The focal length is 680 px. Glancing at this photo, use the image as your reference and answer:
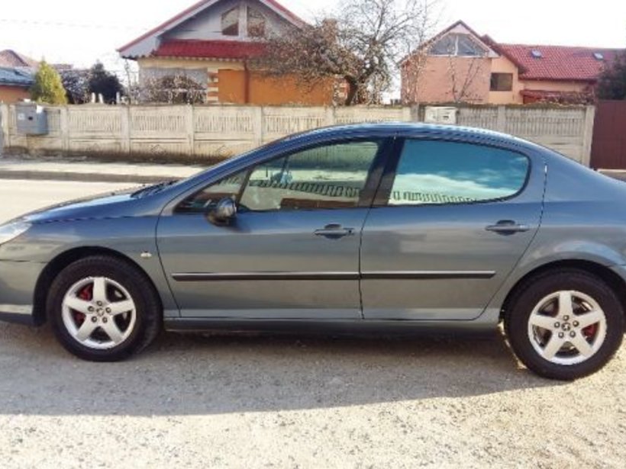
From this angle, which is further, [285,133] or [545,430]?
[285,133]

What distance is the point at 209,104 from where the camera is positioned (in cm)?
1897

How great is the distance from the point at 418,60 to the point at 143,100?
10.8 m

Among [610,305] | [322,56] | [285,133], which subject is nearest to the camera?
[610,305]

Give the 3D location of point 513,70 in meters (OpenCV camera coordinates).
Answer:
(13.23, -10.85, 44.16)

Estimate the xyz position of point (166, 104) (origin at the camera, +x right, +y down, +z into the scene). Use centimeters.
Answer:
(-402, -356, 1880)

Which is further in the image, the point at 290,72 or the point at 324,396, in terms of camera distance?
the point at 290,72

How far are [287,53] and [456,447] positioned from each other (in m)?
21.5

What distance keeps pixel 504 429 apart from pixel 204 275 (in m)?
1.84

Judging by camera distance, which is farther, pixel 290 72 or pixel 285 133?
pixel 290 72

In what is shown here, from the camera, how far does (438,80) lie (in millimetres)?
38043

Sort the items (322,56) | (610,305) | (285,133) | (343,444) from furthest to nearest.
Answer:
(322,56)
(285,133)
(610,305)
(343,444)

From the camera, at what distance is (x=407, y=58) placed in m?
23.8

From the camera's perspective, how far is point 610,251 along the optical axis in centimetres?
370

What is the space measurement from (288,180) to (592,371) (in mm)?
2054

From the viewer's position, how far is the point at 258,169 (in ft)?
13.0

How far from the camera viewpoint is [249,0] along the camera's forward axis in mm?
27626

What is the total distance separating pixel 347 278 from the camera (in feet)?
12.6

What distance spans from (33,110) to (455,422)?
718 inches

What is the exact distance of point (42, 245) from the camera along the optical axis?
402 cm

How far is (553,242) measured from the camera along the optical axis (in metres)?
3.71

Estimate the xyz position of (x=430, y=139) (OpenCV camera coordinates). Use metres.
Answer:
(0.69, -0.56, 3.93)

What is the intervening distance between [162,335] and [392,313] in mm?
1594
